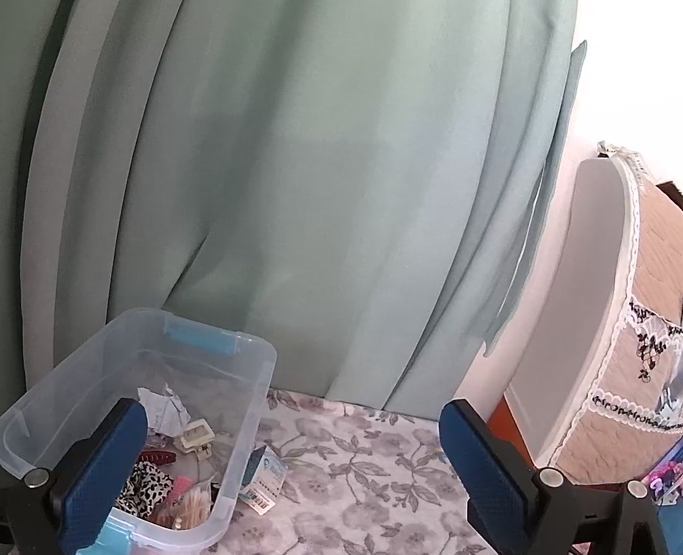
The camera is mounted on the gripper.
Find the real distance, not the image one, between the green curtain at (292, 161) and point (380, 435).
17.8 in
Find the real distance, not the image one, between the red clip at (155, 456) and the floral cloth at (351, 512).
10.3 in
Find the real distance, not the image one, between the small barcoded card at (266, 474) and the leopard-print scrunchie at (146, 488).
5.9 in
